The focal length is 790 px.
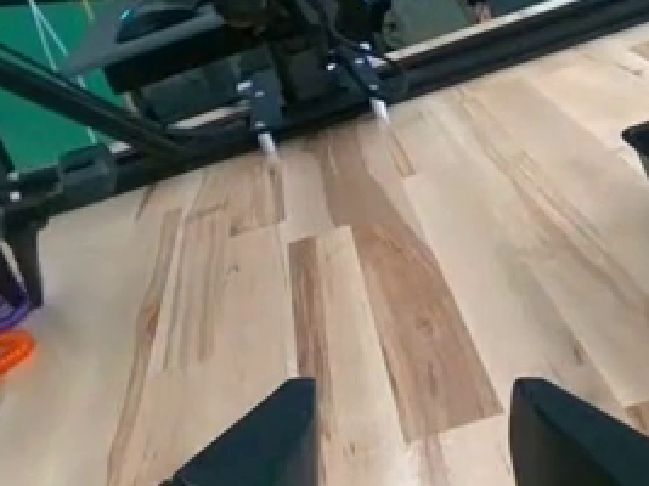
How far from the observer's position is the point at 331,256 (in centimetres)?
50.2

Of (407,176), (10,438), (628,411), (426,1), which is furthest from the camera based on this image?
(426,1)

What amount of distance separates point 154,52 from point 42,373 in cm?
70.7

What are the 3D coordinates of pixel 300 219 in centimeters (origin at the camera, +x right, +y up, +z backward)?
(-1.7, 1.6, -56.8)

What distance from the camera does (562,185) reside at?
0.487 m

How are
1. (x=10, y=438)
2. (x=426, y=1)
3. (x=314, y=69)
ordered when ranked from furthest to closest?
(x=426, y=1) > (x=314, y=69) > (x=10, y=438)

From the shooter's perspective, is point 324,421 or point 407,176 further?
point 407,176

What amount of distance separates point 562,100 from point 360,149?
16.3 centimetres

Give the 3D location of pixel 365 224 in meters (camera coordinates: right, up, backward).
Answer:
(0.028, 0.012, -0.526)

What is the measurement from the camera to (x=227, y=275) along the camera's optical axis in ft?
1.725

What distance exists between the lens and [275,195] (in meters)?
0.619

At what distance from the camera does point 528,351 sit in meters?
0.357

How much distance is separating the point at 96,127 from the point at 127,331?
0.295 metres

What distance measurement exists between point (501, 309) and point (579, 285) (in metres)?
0.040

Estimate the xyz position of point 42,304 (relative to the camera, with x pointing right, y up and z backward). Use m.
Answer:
(-0.202, -0.045, -0.573)

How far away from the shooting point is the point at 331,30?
716mm

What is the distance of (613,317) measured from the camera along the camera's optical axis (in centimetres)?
35.9

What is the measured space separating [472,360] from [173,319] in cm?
20.8

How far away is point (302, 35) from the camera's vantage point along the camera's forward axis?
71.4 cm

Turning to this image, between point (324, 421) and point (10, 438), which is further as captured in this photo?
point (10, 438)

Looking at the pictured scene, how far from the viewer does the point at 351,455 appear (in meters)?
0.334

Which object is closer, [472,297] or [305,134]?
[472,297]

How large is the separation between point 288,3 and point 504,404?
0.463 meters
